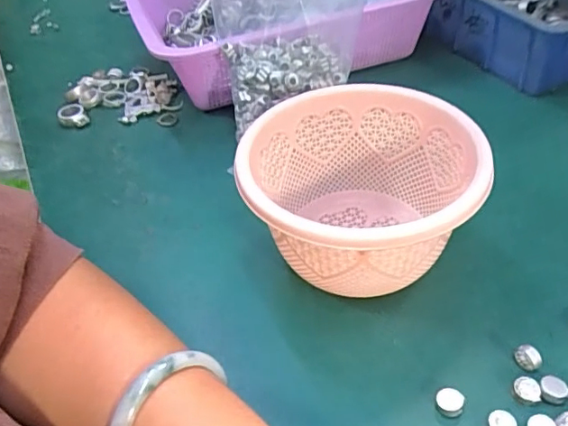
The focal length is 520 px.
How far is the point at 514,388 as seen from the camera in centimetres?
28.7

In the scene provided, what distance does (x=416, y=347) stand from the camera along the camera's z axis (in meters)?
0.314

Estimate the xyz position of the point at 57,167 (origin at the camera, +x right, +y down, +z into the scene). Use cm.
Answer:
(-20.6, -4.1, 47.6)

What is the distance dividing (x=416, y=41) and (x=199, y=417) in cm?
45.5

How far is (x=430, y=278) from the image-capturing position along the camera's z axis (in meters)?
0.348

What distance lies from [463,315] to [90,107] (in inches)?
15.95

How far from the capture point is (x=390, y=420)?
284 mm

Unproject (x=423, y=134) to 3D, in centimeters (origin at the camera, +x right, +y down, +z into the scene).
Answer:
(9.6, -5.4, 36.2)

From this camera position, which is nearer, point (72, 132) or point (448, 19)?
point (72, 132)

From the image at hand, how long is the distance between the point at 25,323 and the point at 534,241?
0.326 meters

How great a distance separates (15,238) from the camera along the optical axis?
252 millimetres

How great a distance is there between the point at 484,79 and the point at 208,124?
10.94 inches

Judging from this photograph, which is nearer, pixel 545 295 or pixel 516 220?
pixel 545 295

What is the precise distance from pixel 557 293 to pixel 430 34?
369 mm

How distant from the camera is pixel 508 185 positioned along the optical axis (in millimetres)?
408

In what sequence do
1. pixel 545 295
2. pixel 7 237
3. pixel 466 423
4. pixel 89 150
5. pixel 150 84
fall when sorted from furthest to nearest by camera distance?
1. pixel 150 84
2. pixel 89 150
3. pixel 545 295
4. pixel 466 423
5. pixel 7 237

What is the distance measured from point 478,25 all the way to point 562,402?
0.388m

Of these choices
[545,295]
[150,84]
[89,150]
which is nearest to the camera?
[545,295]

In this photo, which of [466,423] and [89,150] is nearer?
[466,423]

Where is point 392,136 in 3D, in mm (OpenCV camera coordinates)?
(79, -55, 380)

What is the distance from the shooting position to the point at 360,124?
0.380 meters

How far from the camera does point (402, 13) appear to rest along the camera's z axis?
0.507m

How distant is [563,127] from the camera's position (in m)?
0.462
